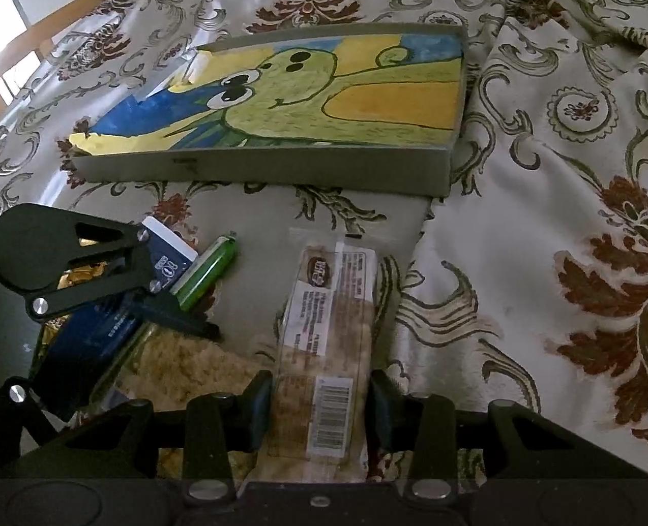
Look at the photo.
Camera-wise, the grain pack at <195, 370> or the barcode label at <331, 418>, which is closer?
the barcode label
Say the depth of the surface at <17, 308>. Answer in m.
0.118 m
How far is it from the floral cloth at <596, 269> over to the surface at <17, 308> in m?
0.270 m
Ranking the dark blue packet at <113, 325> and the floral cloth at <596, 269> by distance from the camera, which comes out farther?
the dark blue packet
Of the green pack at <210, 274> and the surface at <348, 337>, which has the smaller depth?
the surface at <348, 337>
